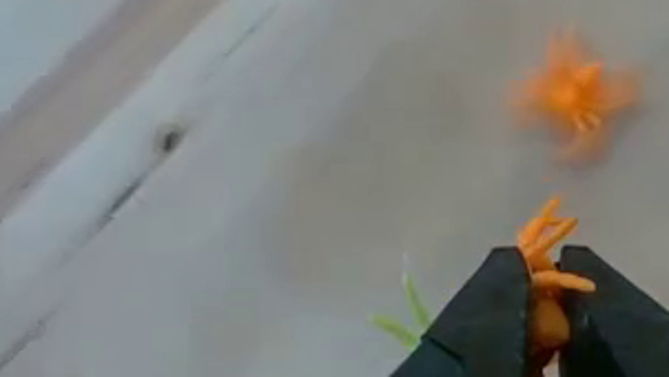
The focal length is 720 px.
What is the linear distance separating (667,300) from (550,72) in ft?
0.21

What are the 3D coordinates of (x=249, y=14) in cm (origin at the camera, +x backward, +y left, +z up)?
(-19.8, 2.2, 4.7)

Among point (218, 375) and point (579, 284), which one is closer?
point (579, 284)

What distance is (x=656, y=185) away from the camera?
0.17 meters

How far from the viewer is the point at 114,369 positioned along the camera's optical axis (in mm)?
213

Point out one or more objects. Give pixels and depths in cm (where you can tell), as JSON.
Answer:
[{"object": "orange spider", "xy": [543, 289], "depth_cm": 8.9}, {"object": "legs", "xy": [543, 231]}]

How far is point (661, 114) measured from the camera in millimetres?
169

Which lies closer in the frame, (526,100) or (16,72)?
(526,100)

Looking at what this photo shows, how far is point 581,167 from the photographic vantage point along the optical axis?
0.575 feet

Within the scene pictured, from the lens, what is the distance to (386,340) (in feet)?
0.63

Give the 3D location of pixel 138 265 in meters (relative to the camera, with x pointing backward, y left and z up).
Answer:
(-0.209, 0.052, -0.020)

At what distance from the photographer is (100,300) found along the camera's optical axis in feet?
0.70

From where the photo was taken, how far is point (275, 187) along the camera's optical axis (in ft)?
0.65

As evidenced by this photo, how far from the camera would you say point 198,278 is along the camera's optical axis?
20.5cm

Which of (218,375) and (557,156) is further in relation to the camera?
(218,375)

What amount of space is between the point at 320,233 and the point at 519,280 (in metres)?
0.11

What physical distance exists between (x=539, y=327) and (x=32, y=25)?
178 mm
